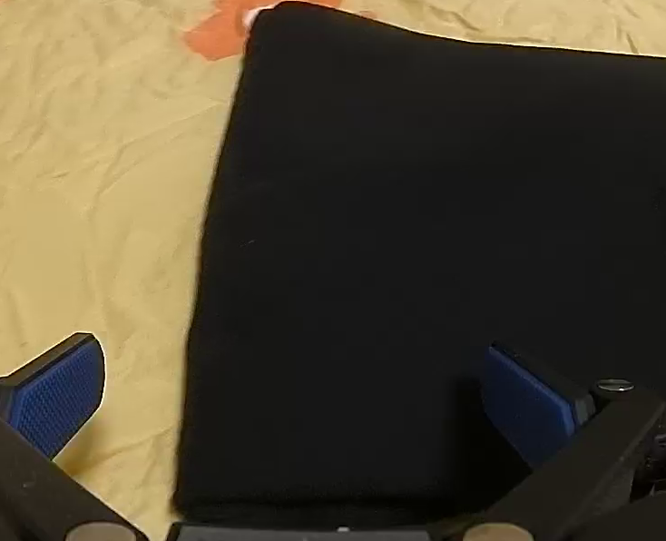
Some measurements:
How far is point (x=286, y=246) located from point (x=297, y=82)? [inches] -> Point (x=286, y=246) and point (x=297, y=82) are 3.2 inches apart.
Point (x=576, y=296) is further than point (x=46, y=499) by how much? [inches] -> The depth offset of point (x=576, y=296) relative to point (x=46, y=499) is 4.9 inches.
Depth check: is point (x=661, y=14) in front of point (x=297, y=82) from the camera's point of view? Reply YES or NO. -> NO
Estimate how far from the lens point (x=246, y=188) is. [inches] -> The picture puts point (x=246, y=188) at a depth of 9.0 inches.
